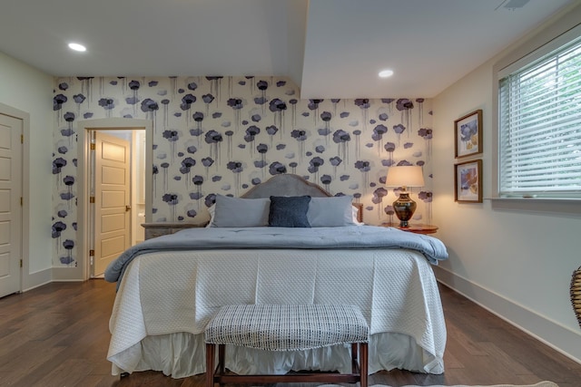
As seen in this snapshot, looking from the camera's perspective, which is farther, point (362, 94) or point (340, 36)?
point (362, 94)

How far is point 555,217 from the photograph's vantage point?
6.78 ft

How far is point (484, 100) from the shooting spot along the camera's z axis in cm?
282

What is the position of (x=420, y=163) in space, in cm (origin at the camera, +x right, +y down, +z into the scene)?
(164, -38, 381)

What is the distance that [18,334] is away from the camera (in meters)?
2.23

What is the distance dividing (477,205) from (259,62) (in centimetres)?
269

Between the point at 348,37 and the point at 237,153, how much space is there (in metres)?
1.94

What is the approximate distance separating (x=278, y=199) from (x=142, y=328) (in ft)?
5.88

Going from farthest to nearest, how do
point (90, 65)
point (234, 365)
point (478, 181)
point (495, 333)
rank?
1. point (90, 65)
2. point (478, 181)
3. point (495, 333)
4. point (234, 365)

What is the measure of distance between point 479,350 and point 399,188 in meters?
2.14

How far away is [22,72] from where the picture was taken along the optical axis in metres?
3.33

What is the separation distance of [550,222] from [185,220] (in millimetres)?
3482

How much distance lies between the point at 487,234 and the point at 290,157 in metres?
2.20

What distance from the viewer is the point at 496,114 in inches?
104

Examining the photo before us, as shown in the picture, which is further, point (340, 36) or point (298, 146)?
point (298, 146)

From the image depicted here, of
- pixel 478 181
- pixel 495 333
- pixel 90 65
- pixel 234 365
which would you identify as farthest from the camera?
pixel 90 65

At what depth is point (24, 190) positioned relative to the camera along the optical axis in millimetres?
3344

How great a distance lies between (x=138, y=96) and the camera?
3738mm

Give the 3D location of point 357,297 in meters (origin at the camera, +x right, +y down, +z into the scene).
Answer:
(0.38, 0.59, 1.71)

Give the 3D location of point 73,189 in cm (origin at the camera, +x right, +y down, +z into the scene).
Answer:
(-266, -4, 371)

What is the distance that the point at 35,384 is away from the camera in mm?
1638

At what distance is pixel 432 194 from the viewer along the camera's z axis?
12.5 feet

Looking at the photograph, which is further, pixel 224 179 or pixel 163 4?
pixel 224 179
